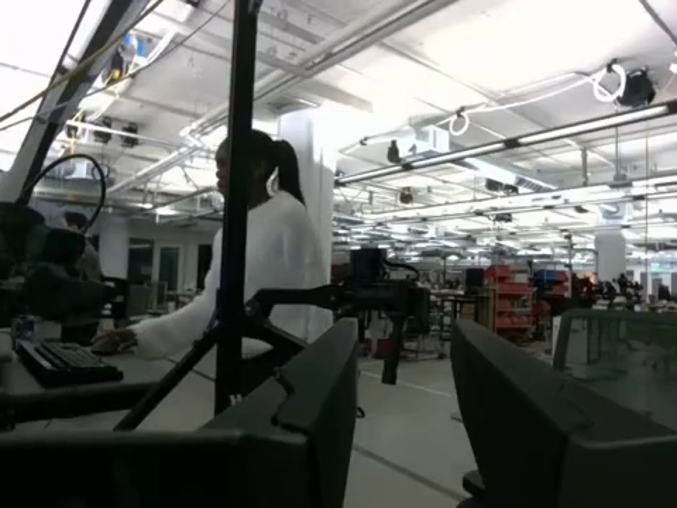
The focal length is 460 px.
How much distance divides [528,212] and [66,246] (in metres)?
4.51

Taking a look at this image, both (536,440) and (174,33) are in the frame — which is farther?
(174,33)

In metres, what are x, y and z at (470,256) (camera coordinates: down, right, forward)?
(0.021, 1.347, 4.586)

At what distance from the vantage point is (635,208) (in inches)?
161.42

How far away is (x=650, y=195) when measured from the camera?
158.11 inches

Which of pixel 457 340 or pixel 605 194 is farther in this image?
pixel 605 194

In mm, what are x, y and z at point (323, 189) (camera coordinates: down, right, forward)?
(-526, -116, 3776)

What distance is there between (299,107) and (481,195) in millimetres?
1999

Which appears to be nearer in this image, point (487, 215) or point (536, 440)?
point (536, 440)

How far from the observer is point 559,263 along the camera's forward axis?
14.508 feet

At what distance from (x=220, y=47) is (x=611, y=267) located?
3.79 meters

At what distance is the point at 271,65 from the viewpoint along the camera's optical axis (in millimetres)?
3208

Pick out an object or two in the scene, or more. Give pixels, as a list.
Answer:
- person (255, 267)

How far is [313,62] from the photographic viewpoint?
3098 millimetres

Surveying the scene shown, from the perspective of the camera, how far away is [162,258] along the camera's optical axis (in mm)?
4312

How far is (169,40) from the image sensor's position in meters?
3.13

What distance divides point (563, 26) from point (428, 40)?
79.4 cm

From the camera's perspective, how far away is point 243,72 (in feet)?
2.51
